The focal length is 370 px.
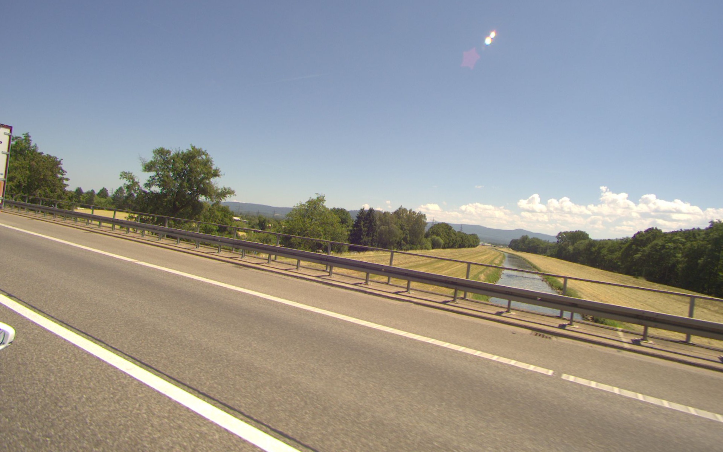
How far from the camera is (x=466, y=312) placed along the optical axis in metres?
8.73

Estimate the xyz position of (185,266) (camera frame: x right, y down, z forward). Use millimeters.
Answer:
(-5198, 855, 10903)

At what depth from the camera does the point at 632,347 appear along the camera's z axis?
23.2 ft

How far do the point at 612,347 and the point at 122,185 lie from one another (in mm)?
65571

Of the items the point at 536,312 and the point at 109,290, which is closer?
the point at 109,290

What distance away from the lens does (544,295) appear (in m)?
8.27

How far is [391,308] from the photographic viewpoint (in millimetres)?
8352

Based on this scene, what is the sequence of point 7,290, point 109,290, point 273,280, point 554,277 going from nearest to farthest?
point 7,290 < point 109,290 < point 554,277 < point 273,280

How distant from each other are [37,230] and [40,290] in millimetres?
13007

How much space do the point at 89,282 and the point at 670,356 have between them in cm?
1083

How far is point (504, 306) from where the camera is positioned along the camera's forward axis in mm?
9817

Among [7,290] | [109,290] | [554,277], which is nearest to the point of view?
[7,290]

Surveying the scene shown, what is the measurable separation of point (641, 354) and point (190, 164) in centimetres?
6404

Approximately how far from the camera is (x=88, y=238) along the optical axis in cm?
1495

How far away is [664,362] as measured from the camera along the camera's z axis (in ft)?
21.5

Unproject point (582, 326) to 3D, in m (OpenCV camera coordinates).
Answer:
(4.96, 1.96, 8.40)

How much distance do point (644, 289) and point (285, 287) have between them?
8.34 m

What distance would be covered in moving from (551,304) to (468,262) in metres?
2.58

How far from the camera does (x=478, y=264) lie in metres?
10.2

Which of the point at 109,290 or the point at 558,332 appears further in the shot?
the point at 558,332

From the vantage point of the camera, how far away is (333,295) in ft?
30.1

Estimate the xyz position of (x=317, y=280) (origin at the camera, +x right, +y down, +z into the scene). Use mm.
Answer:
(-1339, 1237, 10853)
